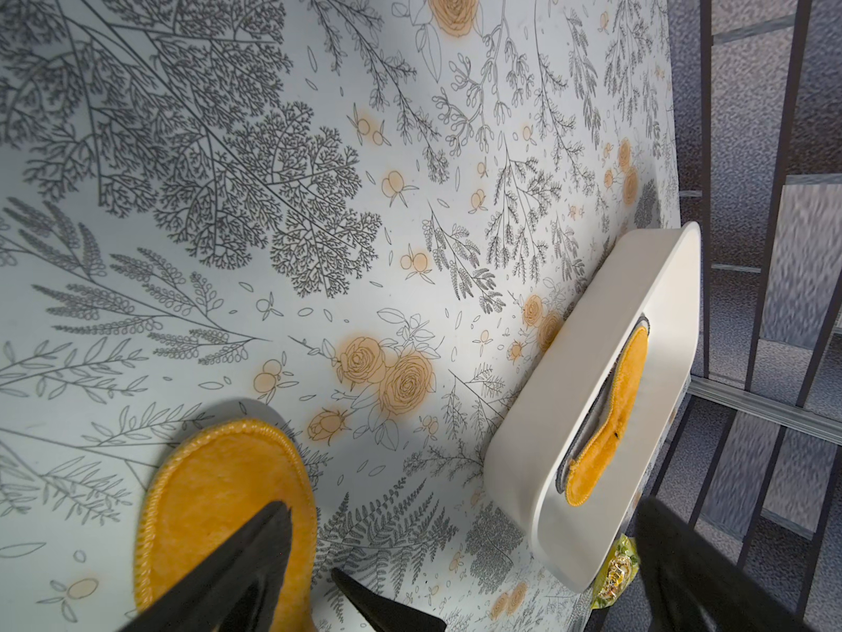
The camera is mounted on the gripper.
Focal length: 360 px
left or right of the jaws: the box located at (577, 383)
Tell me briefly.
It's right for the box located at (577, 383).
How far ahead, along the approach direction, is the box located at (577, 383) from the gripper fingers? Tell me briefly.
0.176 m in the pointing direction.
